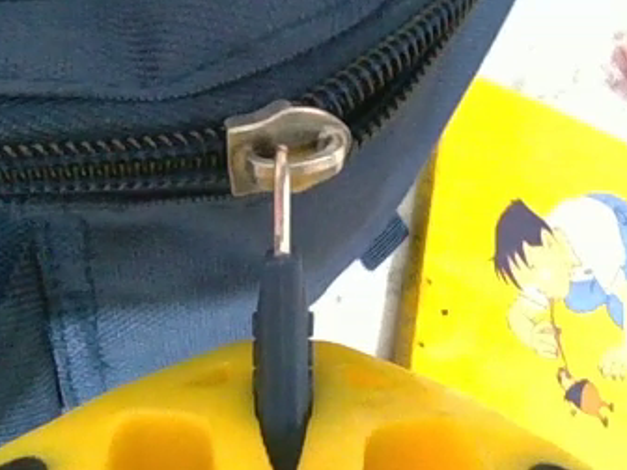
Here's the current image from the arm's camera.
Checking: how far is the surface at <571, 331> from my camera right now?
Roughly 273 mm from the viewpoint.
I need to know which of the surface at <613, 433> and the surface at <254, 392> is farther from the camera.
The surface at <613, 433> is further.
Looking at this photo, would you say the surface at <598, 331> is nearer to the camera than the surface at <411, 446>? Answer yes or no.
no
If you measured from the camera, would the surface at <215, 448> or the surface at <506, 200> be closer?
Should be the surface at <215, 448>.
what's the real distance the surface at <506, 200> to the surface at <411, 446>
My estimate is 221 mm.
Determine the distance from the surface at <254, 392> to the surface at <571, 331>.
Around 220 mm, point to point.
